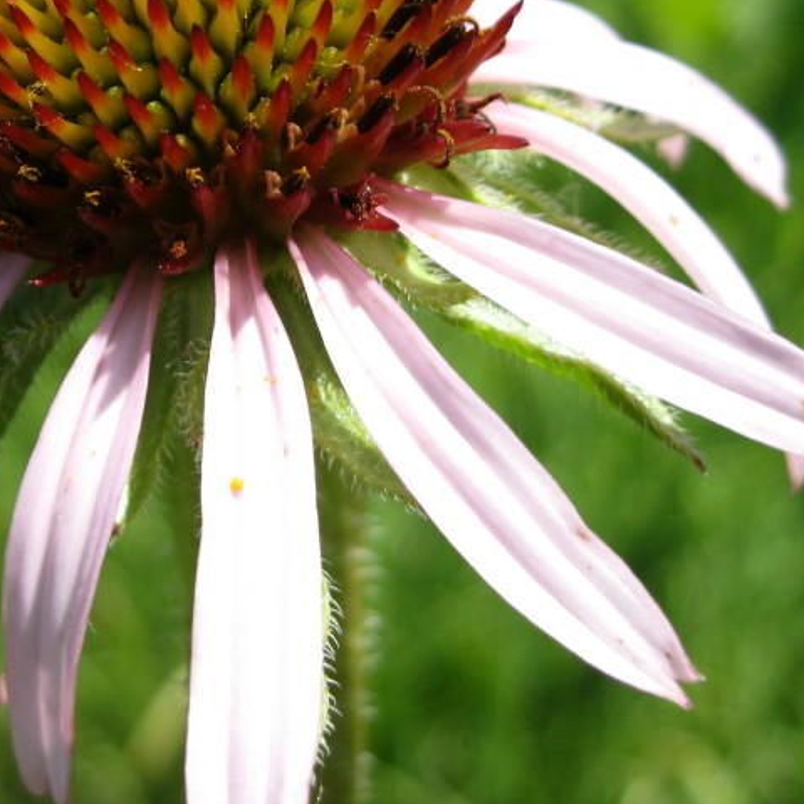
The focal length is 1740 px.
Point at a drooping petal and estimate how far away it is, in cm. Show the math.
Position in the image: (69, 529)
Opposite edges: (29, 788), (141, 261)
Apparent size = √((141 - 29)² + (788 - 261)²) = 539 px
True size ≈ 2.3 cm
Depth = focal length × true size / apparent size = 1740 × 2.3 / 539 = 7.4 cm
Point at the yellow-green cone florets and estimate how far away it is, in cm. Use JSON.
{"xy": [192, 24], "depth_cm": 8.3}
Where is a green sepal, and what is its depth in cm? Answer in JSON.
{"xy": [2, 383], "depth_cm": 8.1}
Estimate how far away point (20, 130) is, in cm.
8.3
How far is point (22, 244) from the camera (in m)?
0.08
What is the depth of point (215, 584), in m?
0.07
